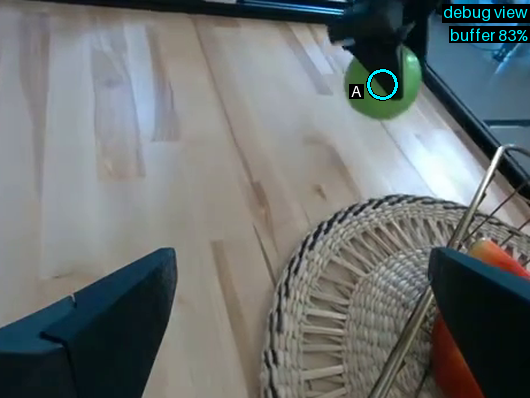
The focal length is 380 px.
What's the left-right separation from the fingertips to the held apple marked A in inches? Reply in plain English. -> Should be 3.6 inches to the right.
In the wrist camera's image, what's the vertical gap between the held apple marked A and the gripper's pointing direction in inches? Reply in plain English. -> Should be 1.6 inches up.
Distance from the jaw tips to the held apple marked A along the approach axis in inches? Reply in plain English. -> 11.3 inches.
